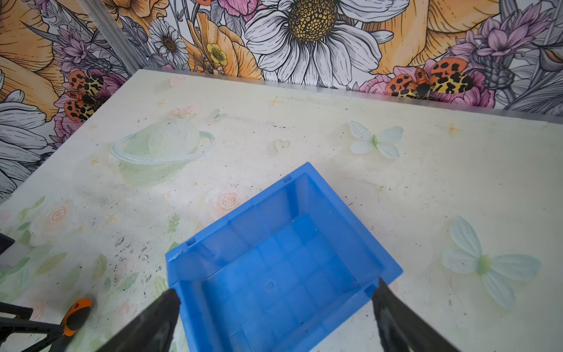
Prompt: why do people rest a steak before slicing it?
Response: Resting lets the juices settle so less runs out when the steak is cut.

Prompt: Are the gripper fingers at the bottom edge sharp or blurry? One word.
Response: Blurry

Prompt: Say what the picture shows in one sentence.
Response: A wrist or gripper camera view of an empty blue bin on a light, butterfly-patterned table in front of a bold floral backdrop.

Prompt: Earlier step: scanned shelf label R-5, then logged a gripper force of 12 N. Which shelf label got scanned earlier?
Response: The shelf label scanned earlier was R-5.

Prompt: hey which is further back, pixel (271, 131) or the blue bin seen at (274, 268)
Response: pixel (271, 131)

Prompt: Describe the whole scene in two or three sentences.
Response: An empty blue plastic bin sits at an angle on a pale table printed with faded butterflies, flowers and leaves. Behind the table is a colorful floral pattern with large white and orange flowers and spotted butterflies. Dark gripper fingers show at the bottom edge, and a black and orange object is partly in view at the lower left.

